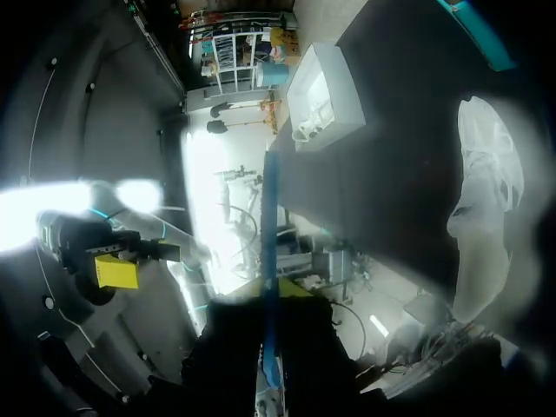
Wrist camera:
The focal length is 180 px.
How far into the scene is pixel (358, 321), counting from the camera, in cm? 181.7
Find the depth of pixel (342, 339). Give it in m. 2.257
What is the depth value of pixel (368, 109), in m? 0.376
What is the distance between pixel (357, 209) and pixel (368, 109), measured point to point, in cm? 31.1
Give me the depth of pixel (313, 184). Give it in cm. 90.6
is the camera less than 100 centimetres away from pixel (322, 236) no
